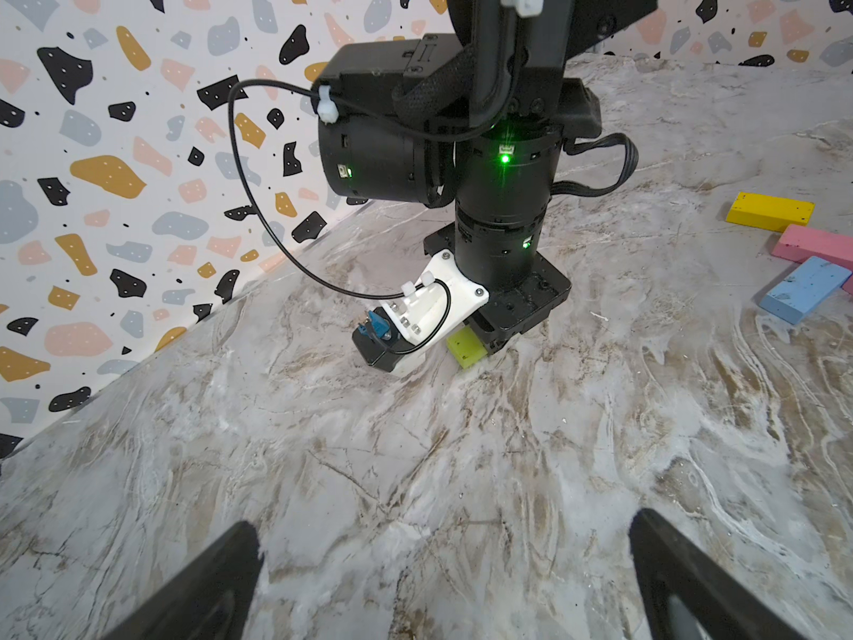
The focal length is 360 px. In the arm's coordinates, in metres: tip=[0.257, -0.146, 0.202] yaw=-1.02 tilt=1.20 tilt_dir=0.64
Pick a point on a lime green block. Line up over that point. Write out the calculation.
Lime green block: pixel (464, 345)
Spot straight below the gripper: (501, 612)
Gap right in the image ≈ -0.007 m
Gap up in the image ≈ 0.189 m
Image right, in the arm's axes = (cos(yaw), sin(yaw)) = (cos(-1.02), sin(-1.02)) = (0.523, -0.852)
Image up, in the arm's axes = (-sin(yaw), cos(yaw)) = (0.852, 0.523)
Move = gap right × image right + gap up × image up = -0.007 × (0.523, -0.852) + 0.189 × (0.852, 0.523) = (0.157, 0.105) m
Target = tip + move = (0.257, -0.146) + (0.157, 0.105) = (0.414, -0.041) m
Length of the move = √(0.157² + 0.105²) = 0.189 m
Lined up before the move (within 0.02 m)? 0.189 ≥ 0.02, so no
